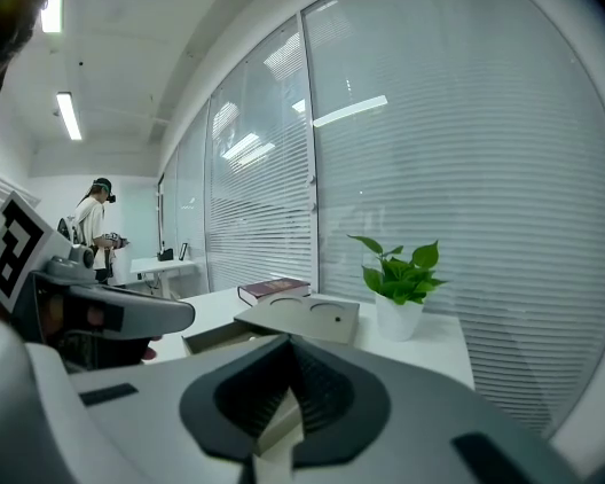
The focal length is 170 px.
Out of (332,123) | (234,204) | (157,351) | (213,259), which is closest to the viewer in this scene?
(157,351)

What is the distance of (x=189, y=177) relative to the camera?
150.5 cm

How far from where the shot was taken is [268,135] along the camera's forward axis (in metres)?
0.789

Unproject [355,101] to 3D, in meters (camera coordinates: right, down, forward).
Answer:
(0.193, -0.505, 0.518)

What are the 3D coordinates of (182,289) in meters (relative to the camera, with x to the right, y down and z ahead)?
(-1.478, 0.574, 1.819)

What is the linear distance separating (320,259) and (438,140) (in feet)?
1.780

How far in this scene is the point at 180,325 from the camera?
128 millimetres

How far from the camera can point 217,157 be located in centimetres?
112.8

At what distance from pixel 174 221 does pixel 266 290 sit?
81.01 inches

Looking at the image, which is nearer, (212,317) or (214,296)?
(212,317)

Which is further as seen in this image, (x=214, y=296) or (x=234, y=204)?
(x=234, y=204)

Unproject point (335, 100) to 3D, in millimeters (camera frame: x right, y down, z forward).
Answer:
(129, -548, 565)

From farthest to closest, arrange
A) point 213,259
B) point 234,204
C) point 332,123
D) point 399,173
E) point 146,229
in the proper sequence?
point 146,229
point 213,259
point 234,204
point 332,123
point 399,173

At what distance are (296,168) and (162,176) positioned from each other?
3.167 meters

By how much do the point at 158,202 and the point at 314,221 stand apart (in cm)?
337.3

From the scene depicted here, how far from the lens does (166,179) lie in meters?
2.237

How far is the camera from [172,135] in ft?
6.755

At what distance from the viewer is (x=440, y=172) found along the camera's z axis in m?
0.389

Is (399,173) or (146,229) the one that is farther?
(146,229)

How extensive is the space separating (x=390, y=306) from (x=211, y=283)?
134.3cm

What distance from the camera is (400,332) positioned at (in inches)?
11.63

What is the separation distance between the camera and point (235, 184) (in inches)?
38.48

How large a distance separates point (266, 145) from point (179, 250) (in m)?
1.717
